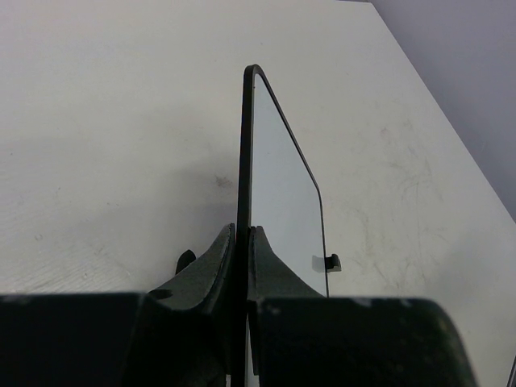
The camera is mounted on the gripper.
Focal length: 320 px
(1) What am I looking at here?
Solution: A close view over dark gripper fingers shows a flat, pale panel with a black edge standing up from a light grey, slightly smudged surface.
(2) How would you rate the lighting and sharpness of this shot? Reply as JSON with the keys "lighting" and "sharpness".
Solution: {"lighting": "dim and fairly even", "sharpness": "mostly clear"}
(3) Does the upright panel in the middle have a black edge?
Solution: Yes, it does.
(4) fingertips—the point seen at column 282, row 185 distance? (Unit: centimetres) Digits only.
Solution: 7.6
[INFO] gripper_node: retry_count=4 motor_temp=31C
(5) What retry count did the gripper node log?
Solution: The gripper node logged a retry count of 4.
